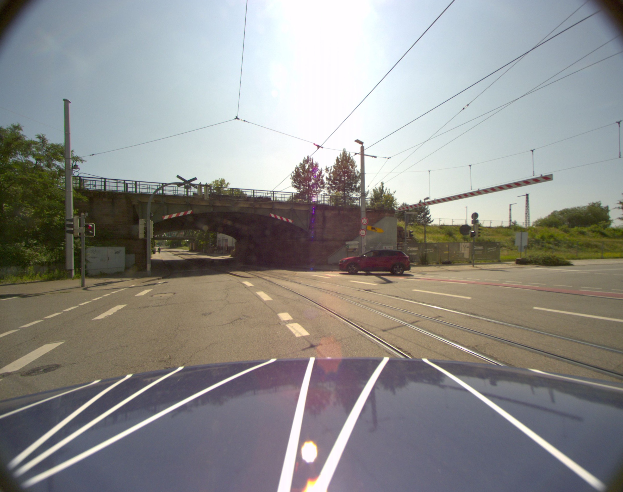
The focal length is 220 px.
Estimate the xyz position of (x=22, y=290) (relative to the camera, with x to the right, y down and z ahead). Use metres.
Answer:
(-12.08, 1.76, 9.11)

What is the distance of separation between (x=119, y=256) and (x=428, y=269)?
21.9m

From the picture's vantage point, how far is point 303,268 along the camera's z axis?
756 inches

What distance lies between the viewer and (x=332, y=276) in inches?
522

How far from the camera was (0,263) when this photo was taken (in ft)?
33.7

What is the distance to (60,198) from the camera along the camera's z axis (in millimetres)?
12868

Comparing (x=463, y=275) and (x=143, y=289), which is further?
(x=463, y=275)

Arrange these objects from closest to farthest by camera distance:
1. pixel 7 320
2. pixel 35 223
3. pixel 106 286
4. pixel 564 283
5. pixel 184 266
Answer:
pixel 7 320 → pixel 564 283 → pixel 106 286 → pixel 35 223 → pixel 184 266

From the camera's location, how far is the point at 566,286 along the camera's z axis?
911cm

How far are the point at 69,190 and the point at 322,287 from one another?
1426cm

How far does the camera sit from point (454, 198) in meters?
11.6

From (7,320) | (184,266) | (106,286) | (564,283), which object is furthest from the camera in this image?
(184,266)

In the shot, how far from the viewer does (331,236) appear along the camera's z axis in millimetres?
21432

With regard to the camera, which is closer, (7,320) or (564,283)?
(7,320)

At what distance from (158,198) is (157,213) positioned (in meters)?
1.35

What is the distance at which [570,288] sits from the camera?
8.52 m

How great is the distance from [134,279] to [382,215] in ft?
69.9

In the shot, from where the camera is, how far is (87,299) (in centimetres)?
803

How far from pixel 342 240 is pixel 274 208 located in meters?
7.21

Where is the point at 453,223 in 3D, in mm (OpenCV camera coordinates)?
(29211, -5119, 45235)

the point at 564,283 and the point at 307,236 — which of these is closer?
the point at 564,283

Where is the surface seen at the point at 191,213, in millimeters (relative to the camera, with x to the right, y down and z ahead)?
(-10075, -2886, 18207)

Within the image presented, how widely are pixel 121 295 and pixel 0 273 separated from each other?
23.6ft
